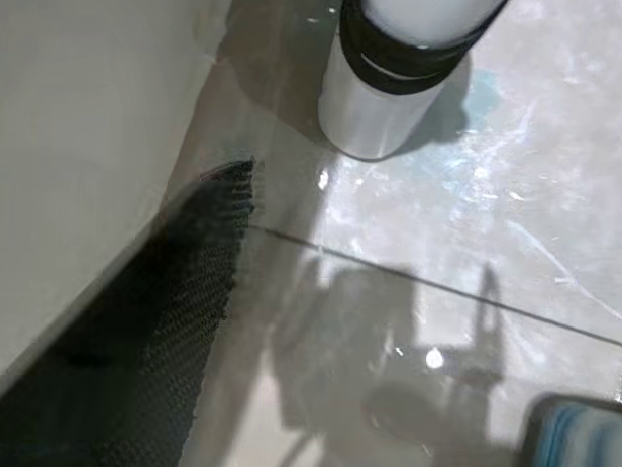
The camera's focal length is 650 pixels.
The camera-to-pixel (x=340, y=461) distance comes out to 38.3 centimetres.
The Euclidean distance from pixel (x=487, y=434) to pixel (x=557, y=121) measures 21.0 centimetres.
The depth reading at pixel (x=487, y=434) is 38.7 centimetres.
